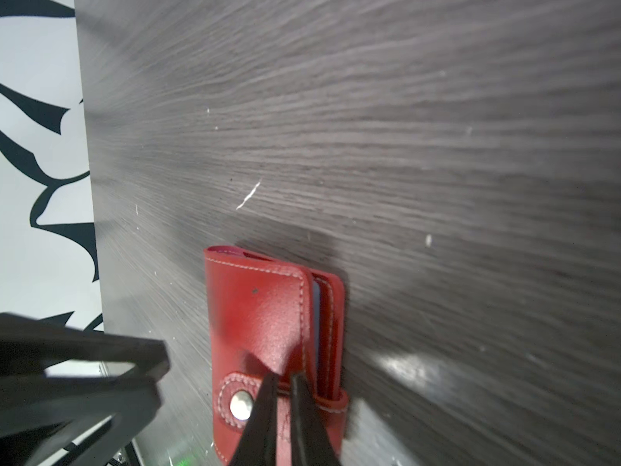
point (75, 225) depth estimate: 46.1 centimeters.
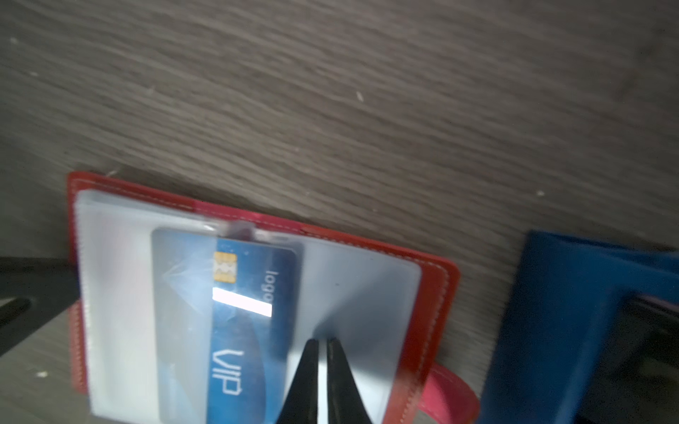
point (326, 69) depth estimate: 7.9 centimeters.
